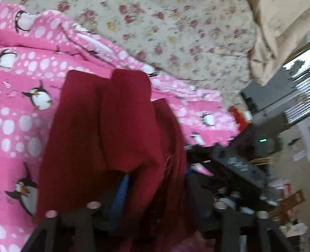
The distance between the camera and pixel [215, 76] comes out to 519 mm.
Of the cream floral quilt located at [183, 24] and pixel [253, 94], the one farther from the camera is pixel [253, 94].
Seen from the camera, pixel [186, 125] lies at a depth of 408 mm.
